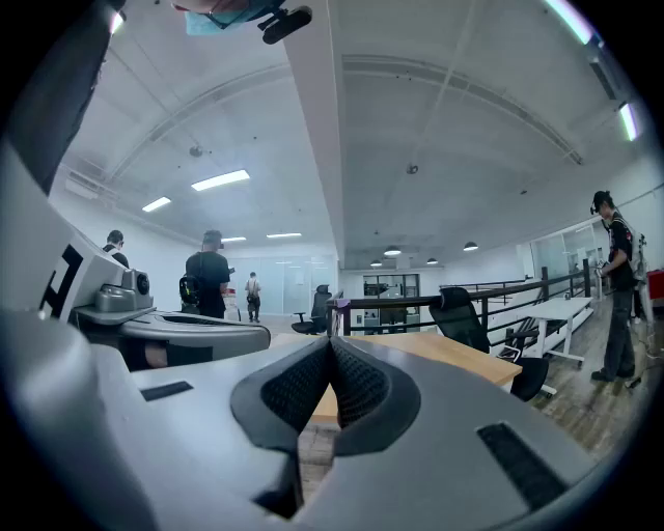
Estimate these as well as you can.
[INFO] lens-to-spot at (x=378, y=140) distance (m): 2.2
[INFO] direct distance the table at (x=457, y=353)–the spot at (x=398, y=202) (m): 4.0
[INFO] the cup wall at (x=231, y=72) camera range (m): No cup wall in this image.
